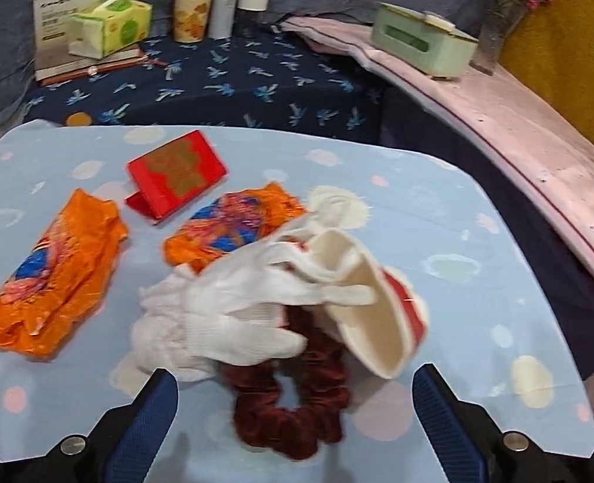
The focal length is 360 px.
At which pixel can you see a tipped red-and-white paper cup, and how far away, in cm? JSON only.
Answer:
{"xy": [374, 307], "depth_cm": 17.4}

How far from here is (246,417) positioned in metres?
0.175

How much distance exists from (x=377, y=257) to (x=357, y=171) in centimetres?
12.6

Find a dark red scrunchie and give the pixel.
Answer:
[292, 407]

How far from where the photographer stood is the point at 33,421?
0.513ft

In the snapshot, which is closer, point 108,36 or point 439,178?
point 439,178

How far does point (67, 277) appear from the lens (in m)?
0.218

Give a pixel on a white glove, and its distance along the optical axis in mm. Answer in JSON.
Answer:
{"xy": [227, 313], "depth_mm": 183}

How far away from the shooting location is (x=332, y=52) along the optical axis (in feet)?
2.453

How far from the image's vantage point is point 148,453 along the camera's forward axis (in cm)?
7.9

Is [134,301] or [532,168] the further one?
[532,168]

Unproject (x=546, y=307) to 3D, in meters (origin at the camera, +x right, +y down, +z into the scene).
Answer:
(0.264, 0.063, 0.312)

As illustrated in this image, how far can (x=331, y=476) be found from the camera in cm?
17.6

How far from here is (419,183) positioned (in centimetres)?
41.0

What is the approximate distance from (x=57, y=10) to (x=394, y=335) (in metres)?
0.828

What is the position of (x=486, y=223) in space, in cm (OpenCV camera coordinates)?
(22.5, -2.5, 38.7)

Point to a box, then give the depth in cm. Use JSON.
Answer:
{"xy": [75, 21], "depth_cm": 47.0}

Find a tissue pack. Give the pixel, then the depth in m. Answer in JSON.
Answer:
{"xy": [112, 22], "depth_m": 0.487}

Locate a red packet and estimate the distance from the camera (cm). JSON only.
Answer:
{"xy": [177, 178], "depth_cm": 28.7}

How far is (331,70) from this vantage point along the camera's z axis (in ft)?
2.414

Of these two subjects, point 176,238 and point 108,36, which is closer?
point 176,238

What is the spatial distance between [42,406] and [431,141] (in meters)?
0.787

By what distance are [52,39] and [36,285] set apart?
650 mm
